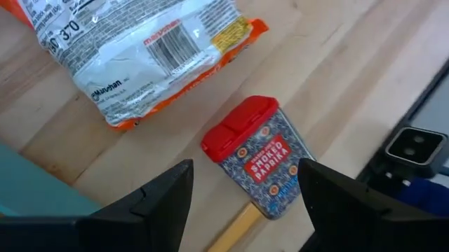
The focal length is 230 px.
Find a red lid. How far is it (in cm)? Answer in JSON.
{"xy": [228, 135], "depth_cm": 16.4}
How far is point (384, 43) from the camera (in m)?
0.252
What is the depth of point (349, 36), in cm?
23.3
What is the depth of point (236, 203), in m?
0.222
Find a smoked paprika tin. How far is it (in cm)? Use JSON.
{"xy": [253, 143], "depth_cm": 16.6}
